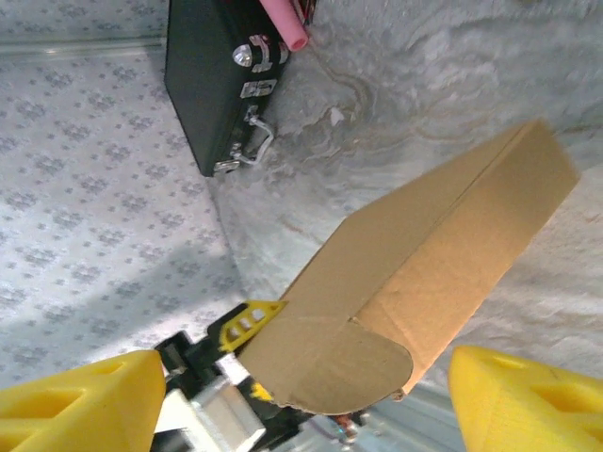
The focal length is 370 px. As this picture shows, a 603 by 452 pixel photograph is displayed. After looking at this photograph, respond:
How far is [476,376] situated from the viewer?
0.08 metres

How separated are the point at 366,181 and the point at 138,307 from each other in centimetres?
62.0

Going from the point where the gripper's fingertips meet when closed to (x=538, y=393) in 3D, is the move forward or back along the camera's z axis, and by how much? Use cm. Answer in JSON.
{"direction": "back", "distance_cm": 2.3}

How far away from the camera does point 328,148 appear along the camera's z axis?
0.40m

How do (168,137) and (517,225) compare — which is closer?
(517,225)

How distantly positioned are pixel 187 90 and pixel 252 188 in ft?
0.59

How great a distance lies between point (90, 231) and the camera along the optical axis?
75.4 centimetres

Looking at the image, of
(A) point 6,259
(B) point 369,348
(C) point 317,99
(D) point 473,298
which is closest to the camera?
(B) point 369,348

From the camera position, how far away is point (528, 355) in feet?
0.87

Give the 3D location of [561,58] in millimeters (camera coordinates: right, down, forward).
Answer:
(139, -90, 196)

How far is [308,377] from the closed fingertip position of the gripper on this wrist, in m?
0.04

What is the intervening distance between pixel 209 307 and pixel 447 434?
59.2cm

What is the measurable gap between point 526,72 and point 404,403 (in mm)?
361

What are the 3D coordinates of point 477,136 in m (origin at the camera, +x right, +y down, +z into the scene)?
(0.119, -0.062, 0.250)

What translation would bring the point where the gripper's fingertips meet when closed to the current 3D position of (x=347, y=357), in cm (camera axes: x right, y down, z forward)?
(1.4, 1.0, 3.5)

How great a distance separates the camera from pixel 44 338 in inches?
27.37

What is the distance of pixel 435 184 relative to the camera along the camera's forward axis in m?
0.19

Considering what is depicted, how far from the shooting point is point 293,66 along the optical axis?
16.22 inches

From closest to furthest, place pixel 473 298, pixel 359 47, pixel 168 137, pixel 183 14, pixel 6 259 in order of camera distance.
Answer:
pixel 473 298 → pixel 359 47 → pixel 183 14 → pixel 6 259 → pixel 168 137

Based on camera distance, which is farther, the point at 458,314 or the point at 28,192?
the point at 28,192

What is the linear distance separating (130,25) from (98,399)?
0.93 metres

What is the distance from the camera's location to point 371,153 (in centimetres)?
34.5

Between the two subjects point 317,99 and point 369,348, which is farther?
point 317,99

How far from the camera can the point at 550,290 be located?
238mm

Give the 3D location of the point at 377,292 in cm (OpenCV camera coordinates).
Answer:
(2.7, 2.4, 13.5)

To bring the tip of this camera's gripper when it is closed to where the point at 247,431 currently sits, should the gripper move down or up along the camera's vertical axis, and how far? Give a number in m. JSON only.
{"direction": "down", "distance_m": 0.081}

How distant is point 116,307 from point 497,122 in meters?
0.77
